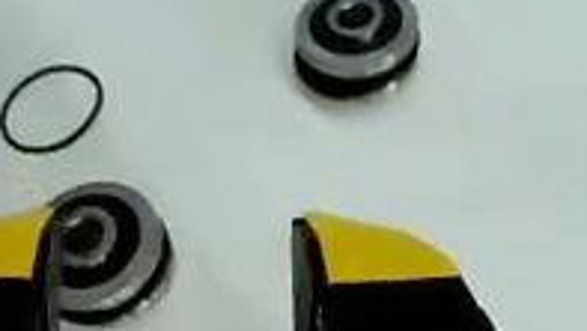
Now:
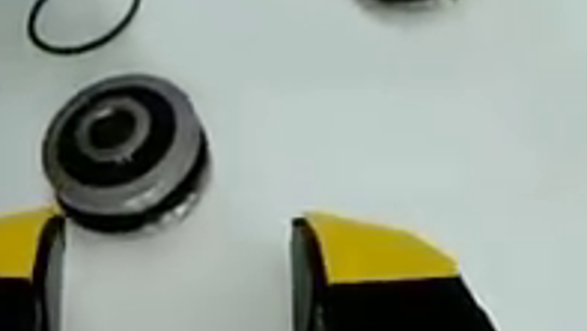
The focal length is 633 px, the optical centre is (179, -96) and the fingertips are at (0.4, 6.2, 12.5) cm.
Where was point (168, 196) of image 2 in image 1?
[139, 291]
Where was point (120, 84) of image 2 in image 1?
[88, 193]
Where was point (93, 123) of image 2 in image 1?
[66, 231]
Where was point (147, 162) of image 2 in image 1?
[117, 264]
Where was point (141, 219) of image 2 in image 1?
[116, 312]
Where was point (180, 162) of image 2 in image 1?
[146, 263]
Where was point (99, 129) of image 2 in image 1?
[71, 236]
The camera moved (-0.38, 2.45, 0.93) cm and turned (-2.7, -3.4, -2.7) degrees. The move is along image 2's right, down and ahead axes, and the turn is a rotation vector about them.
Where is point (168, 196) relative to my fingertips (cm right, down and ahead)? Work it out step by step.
Same point in image 1: (139, 291)
Lens distortion: too large to triangulate
Depth by eye: about 13.5 cm
Right of the camera: about -0.2 cm
Down from the camera: about 6.7 cm
Offset = (right, down, depth) - fingertips = (-0.2, 6.7, 13.5) - (0.4, 6.2, 12.5) = (-0.6, 0.5, 1.0) cm
Is that point where the fingertips would close? maybe
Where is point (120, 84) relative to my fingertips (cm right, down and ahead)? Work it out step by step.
Same point in image 1: (88, 193)
Lens distortion: too large to triangulate
Depth by eye: about 16.1 cm
Right of the camera = (x - centre x) * depth / focal length = (120 - 179) * 16.1 / 633 = -1.5 cm
Down from the camera = (y - centre y) * depth / focal length = (84 - (-96)) * 16.1 / 633 = 4.6 cm
Offset = (right, down, depth) - fingertips = (-1.5, 4.6, 16.1) - (0.4, 6.2, 12.5) = (-1.9, -1.6, 3.6) cm
Is that point where the fingertips would close? no
